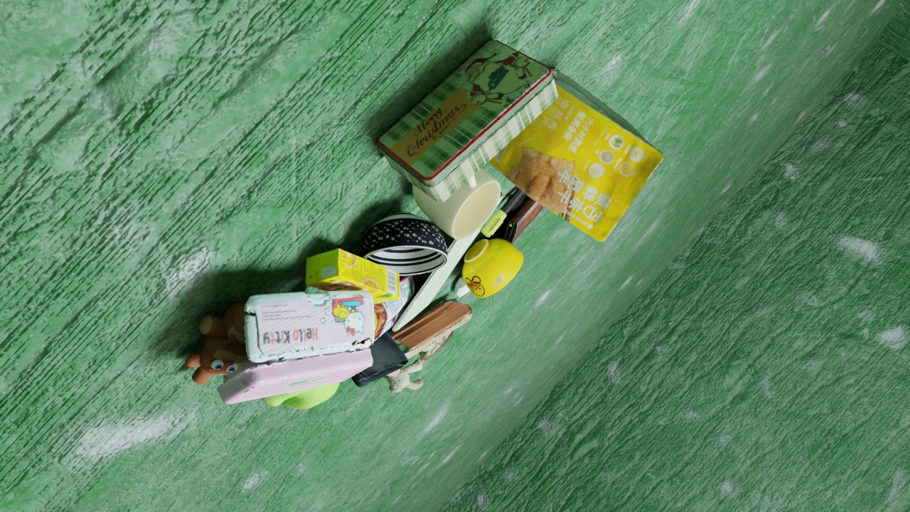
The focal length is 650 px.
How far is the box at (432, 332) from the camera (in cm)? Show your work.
Edges: (405, 347), (470, 306)
True span: about 14.1 cm
Span in the image = sqrt((470 - 405)^2 + (347 - 306)^2) = 77 px
Depth = focal length * true span / span in the image = 650 * 14.1 / 77 = 119.0 cm
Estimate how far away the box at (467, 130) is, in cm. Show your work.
Edges: (406, 178), (537, 61)
True span: about 21.0 cm
Span in the image = sqrt((537 - 406)^2 + (178 - 61)^2) = 176 px
Depth = focal length * true span / span in the image = 650 * 21.0 / 176 = 77.6 cm
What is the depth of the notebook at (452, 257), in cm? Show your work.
Edges: (499, 185), (396, 331)
True span: about 30.1 cm
Span in the image = sqrt((499 - 396)^2 + (331 - 185)^2) = 179 px
Depth = focal length * true span / span in the image = 650 * 30.1 / 179 = 109.3 cm
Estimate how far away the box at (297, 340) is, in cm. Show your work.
Edges: (217, 389), (372, 360)
True span: about 19.0 cm
Span in the image = sqrt((372 - 217)^2 + (389 - 360)^2) = 158 px
Depth = focal length * true span / span in the image = 650 * 19.0 / 158 = 78.2 cm
